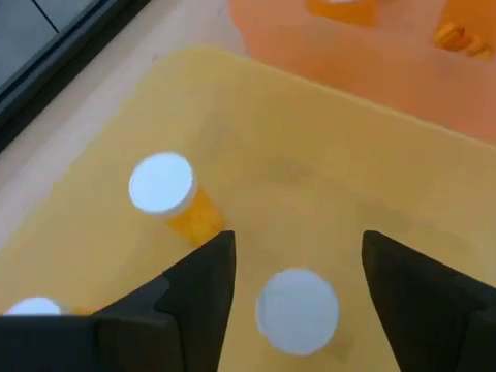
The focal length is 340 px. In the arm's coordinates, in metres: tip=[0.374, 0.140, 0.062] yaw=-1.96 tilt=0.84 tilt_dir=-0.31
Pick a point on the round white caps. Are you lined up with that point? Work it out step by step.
Round white caps: pixel (161, 183)
Going straight down, the gripper lands at: (302, 288)
Gap right in the image ≈ -0.053 m
Gap up in the image ≈ 0.028 m
Image right, in the arm's axes = (cos(yaw), sin(yaw)) = (cos(-1.96), sin(-1.96)) = (-0.379, -0.925)
Image up, in the arm's axes = (-sin(yaw), cos(yaw)) = (0.925, -0.379)
Move = gap right × image right + gap up × image up = -0.053 × (-0.379, -0.925) + 0.028 × (0.925, -0.379) = (0.046, 0.038) m
Target = tip + move = (0.374, 0.140) + (0.046, 0.038) = (0.420, 0.178) m
Length of the move = √(0.046² + 0.038²) = 0.060 m
Lined up (within 0.02 m)? 0.060 ≥ 0.02, so no
